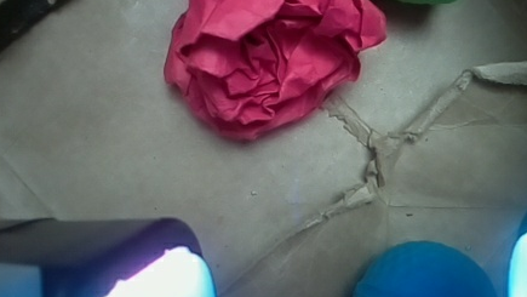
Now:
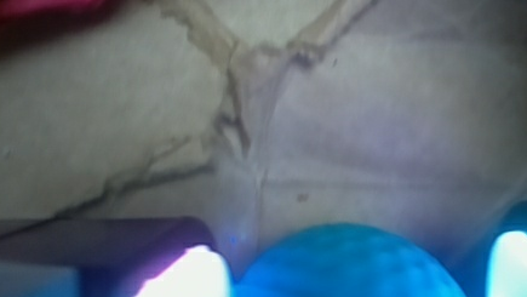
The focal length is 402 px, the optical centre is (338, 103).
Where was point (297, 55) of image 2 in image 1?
[407, 137]
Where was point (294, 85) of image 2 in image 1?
[405, 152]
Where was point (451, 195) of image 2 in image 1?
[496, 213]
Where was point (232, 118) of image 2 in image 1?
[375, 172]
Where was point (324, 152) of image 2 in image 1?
[420, 189]
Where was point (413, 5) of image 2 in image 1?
[468, 106]
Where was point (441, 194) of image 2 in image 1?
[490, 212]
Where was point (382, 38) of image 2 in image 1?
[451, 124]
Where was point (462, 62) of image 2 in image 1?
[499, 135]
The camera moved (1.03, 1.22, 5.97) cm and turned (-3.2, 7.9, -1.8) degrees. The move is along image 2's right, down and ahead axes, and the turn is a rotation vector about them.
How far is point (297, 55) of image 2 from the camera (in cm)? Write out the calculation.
Match in image 1: (407, 137)
Lens distortion: small
Corrected for the turn = (407, 137) rotated by (3.2, -7.9, 1.8) degrees = (350, 115)
Shift in y = 115 - 55 = 60 px
Pixels from centre = 115 - 103 = 12 px
Depth = (focal length × move down - pixels from centre × move ahead) / shift = (402 × 1.22 - 12 × 5.97) / 60 = (490.44 - 71.64) / 60 = 418.8 / 60 = 7.0 cm
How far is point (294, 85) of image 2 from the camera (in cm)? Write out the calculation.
Match in image 1: (405, 152)
Lens distortion: small
Corrected for the turn = (405, 152) rotated by (3.2, -7.9, 1.8) degrees = (348, 130)
Shift in x = 348 - 294 = 54 px
Pixels from centre = 348 - 338 = 10 px
Depth = (focal length × move right - pixels from centre × move ahead) / shift = (402 × 1.03 - 10 × 5.97) / 54 = (414.06 - 59.7) / 54 = 354.36 / 54 = 6.6 cm
